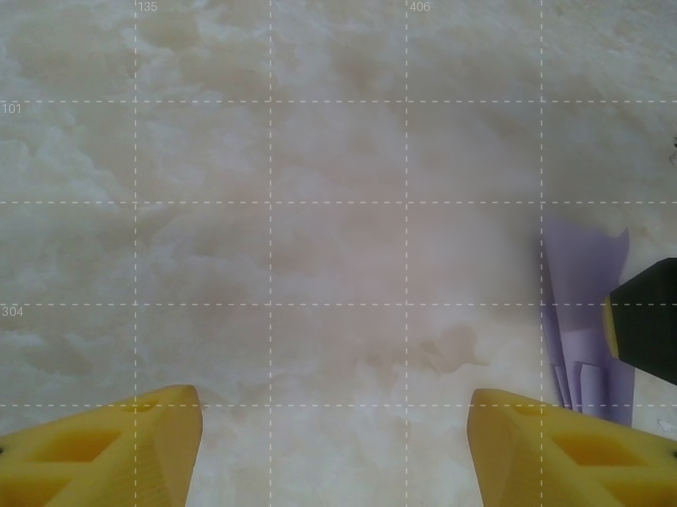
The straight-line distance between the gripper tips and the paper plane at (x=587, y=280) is 0.27 m.
